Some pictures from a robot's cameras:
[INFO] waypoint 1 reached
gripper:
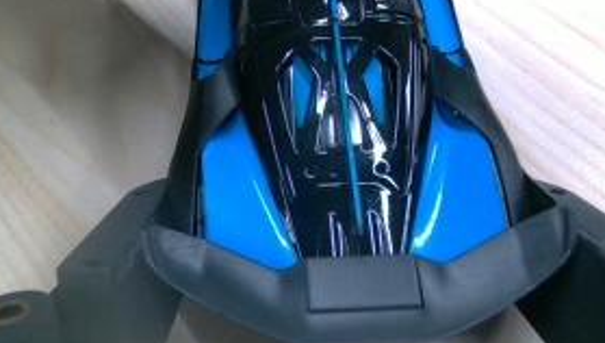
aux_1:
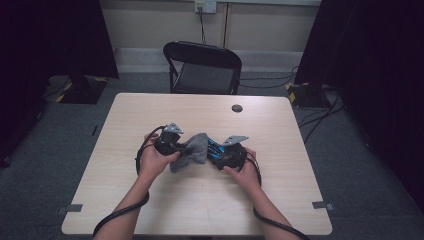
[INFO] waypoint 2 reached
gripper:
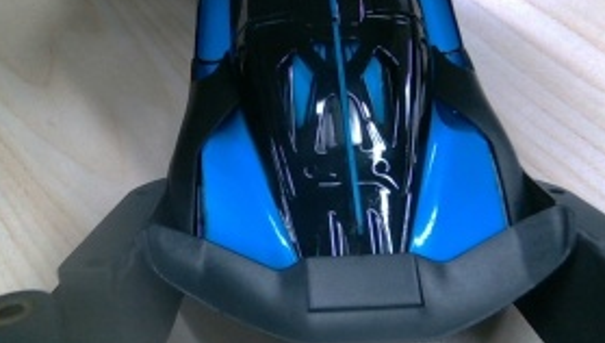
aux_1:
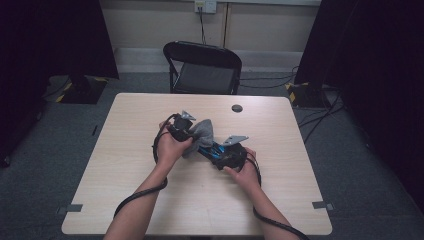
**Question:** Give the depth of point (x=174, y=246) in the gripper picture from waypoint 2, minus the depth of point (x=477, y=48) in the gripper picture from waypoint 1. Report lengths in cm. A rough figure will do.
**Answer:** -7

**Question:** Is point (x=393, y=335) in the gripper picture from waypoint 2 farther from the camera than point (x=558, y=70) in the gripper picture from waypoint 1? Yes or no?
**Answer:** no

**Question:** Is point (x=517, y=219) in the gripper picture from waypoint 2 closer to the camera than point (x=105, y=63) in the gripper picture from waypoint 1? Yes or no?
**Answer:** yes

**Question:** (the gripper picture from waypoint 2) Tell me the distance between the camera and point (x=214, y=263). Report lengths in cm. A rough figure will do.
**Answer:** 6

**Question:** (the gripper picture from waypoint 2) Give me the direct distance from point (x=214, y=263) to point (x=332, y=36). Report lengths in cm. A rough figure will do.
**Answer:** 5

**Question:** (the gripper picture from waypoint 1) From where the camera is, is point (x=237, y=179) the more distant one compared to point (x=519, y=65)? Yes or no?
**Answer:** no

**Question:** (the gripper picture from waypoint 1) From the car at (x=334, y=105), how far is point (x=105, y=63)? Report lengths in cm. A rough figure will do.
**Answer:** 8

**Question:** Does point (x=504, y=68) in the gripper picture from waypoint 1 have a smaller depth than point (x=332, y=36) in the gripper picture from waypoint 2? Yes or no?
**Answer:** no

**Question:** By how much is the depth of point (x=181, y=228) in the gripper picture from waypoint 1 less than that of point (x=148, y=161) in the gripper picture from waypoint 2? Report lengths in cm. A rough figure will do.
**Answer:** 5

